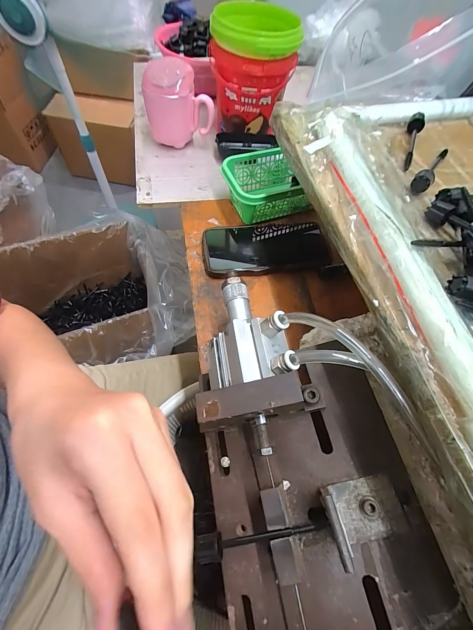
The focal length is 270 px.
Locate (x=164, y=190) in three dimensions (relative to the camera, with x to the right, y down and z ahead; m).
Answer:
(-0.112, -0.195, 0.426)

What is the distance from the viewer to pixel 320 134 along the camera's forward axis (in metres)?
0.266

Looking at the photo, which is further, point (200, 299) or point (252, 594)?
point (200, 299)

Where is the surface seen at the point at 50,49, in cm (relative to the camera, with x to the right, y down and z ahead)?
(-48.9, -69.9, 71.9)

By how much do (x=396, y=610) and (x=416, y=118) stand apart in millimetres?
409

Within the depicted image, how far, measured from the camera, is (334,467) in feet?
0.686

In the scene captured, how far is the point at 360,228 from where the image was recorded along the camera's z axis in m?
0.206

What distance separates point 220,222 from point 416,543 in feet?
1.252

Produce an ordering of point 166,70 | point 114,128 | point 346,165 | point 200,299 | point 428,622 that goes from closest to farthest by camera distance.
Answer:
1. point 428,622
2. point 346,165
3. point 200,299
4. point 166,70
5. point 114,128

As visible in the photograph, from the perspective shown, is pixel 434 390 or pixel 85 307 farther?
pixel 85 307

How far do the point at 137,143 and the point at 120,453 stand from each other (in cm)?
52.6

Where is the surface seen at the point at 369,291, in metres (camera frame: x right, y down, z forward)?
(0.091, -0.016, 0.186)

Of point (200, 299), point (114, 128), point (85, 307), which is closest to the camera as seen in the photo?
point (200, 299)

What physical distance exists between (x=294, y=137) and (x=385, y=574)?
1.195ft

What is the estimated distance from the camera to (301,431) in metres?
0.225

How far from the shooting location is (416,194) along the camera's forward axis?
237mm

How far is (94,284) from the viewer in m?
0.872

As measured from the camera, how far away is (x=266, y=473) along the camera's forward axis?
216 mm

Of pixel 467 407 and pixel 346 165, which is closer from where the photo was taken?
pixel 467 407

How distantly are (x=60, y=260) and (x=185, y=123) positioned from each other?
0.542 metres

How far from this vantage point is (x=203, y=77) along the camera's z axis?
519 mm

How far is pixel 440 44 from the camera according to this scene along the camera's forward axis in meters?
0.304

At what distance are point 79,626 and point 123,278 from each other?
774mm
